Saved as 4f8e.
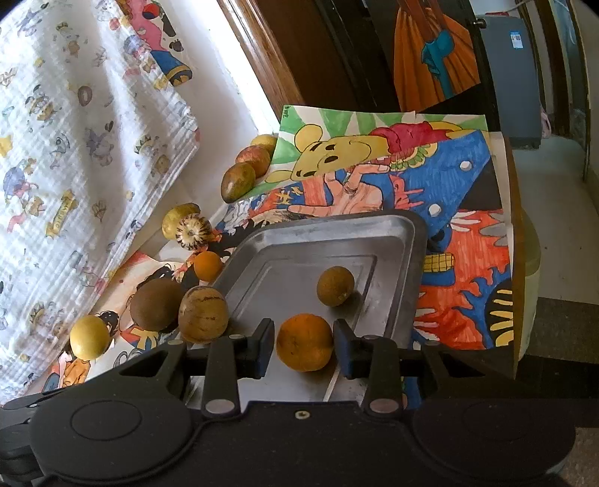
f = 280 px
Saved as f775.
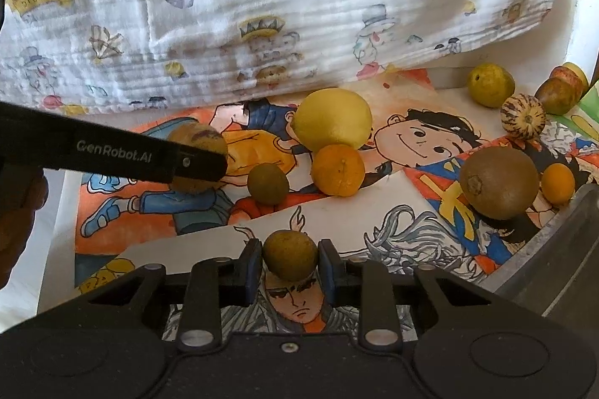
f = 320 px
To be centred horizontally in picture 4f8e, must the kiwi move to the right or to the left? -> Right
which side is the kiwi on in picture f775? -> Right
